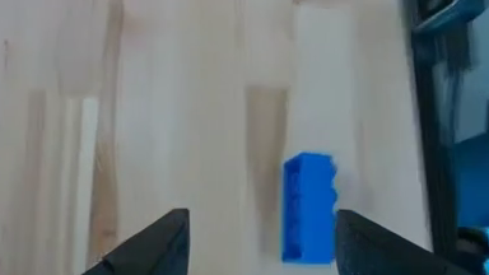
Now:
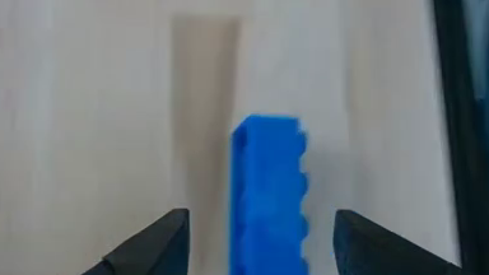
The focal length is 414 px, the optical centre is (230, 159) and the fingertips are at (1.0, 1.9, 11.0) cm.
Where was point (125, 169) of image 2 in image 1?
[217, 183]
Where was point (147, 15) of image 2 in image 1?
[229, 83]
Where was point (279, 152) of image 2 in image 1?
[320, 177]
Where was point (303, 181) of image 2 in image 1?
[334, 195]
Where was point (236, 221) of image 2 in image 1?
[288, 218]
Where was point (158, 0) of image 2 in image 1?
[235, 73]
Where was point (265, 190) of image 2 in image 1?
[312, 198]
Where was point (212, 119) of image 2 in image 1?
[271, 153]
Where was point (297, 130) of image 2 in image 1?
[331, 163]
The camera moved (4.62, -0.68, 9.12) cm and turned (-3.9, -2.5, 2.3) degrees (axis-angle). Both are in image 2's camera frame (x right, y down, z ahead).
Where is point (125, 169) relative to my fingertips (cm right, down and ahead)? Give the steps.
In image 1: (217, 183)
Lens distortion: small
Without the rotation = (217, 183) rotated by (3.9, 2.5, -2.3) degrees = (235, 155)
Parallax in x = 235 − 125 = 110 px
Pixels from centre = 235 − 230 = 5 px
Depth = (focal length × move right − pixels from centre × move ahead) / parallax = (414 × 4.62 − 5 × 9.12) / 110 = (1912.68 − 45.6) / 110 = 1867.08 / 110 = 17.0 cm
Right of the camera = (x − centre x) × depth / focal length = (125 − 230) × 17.0 / 414 = -4.3 cm
Down from the camera = (y − centre y) × depth / focal length = (169 − 159) × 17.0 / 414 = 0.4 cm
From the fingertips = (right, down, depth) − fingertips = (-4.3, 0.4, 17.0) − (1.0, 1.9, 11.0) = (-5.3, -1.5, 6.0) cm
Would closing now pinch that exact spot? no
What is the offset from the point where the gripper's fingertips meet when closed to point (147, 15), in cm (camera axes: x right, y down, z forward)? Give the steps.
In image 1: (229, 83)
Lens distortion: small
Without the rotation = (229, 83) rotated by (3.9, 2.5, -2.3) degrees = (244, 53)
Parallax in x = 244 − 147 = 97 px
Pixels from centre = 244 − 230 = 14 px
Depth = (focal length × move right − pixels from centre × move ahead) / parallax = (414 × 4.62 − 14 × 9.12) / 97 = (1912.68 − 127.68) / 97 = 1785 / 97 = 18.4 cm
Right of the camera = (x − centre x) × depth / focal length = (147 − 230) × 18.4 / 414 = -3.7 cm
Down from the camera = (y − centre y) × depth / focal length = (15 − 159) × 18.4 / 414 = -6.4 cm
From the fingertips = (right, down, depth) − fingertips = (-3.7, -6.4, 18.4) − (1.0, 1.9, 11.0) = (-4.7, -8.3, 7.4) cm
Would closing now pinch that exact spot? no
